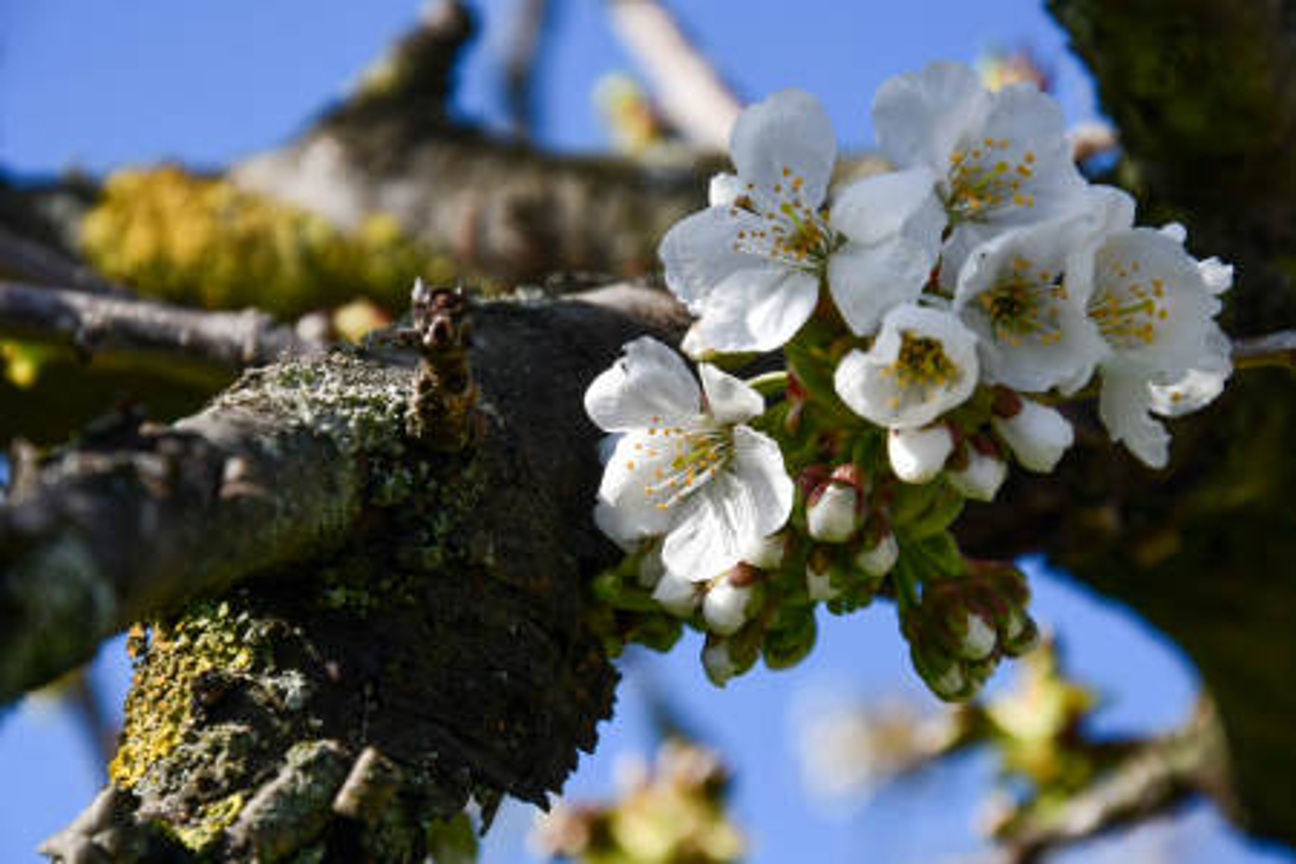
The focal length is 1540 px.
A gripper closing on the bud cluster at <969, 629> needs an opening of about 1.7 centimeters.
The 3D distance between the knot on branch at <442, 370> and the white flower at <796, 234> comes to 4.6 centimeters.
Measured across, the blossom cluster at <888, 372> comes to 7.3 centimeters.
Width-wise, the white flower at <796, 234> comes in at 3.2 centimeters.
The true length of the knot on branch at <442, 370>, not its pixel size, is 1.7 centimeters.
